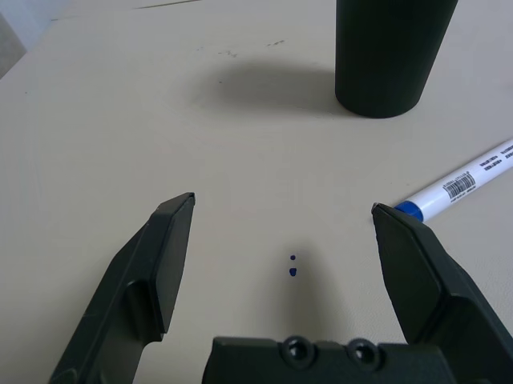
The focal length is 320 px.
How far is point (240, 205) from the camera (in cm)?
18.4
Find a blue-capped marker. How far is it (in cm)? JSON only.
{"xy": [461, 186], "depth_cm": 16.8}
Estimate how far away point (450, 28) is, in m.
0.30
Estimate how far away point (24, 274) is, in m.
0.17
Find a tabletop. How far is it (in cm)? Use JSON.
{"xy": [97, 105], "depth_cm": 28.8}
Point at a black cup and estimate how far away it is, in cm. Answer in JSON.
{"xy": [389, 52], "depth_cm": 19.0}
